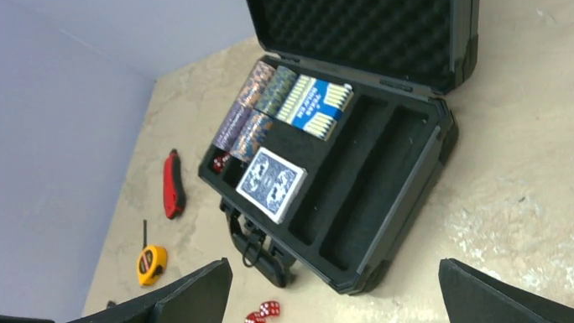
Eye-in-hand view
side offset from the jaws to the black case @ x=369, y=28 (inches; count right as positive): 1.5
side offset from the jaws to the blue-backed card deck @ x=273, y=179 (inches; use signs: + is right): -3.0
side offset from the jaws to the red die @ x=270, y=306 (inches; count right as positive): -3.1
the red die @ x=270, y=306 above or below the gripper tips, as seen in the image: below
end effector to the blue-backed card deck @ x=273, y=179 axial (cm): 23.6
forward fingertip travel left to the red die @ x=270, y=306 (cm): 13.2
